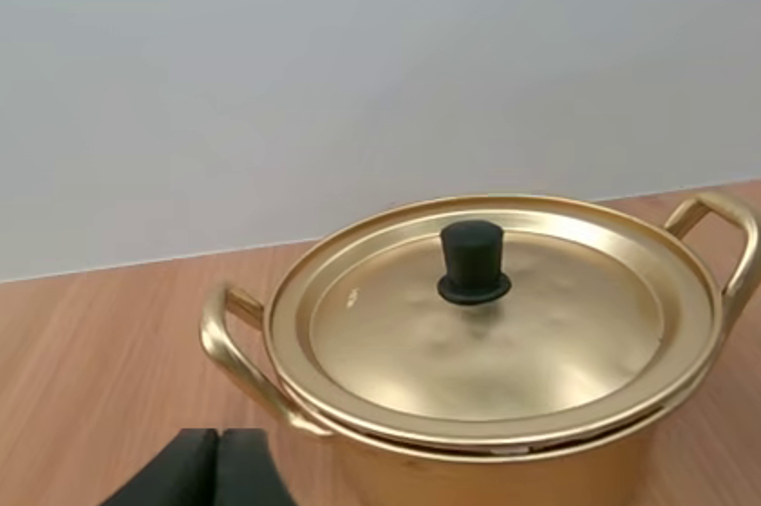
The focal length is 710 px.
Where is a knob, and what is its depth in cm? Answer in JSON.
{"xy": [472, 264], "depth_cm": 25.9}
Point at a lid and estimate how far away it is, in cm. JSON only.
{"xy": [555, 337], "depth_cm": 24.4}
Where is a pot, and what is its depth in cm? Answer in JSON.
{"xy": [503, 494], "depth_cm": 22.6}
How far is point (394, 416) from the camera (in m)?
0.228
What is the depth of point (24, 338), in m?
0.451
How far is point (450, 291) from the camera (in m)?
0.268
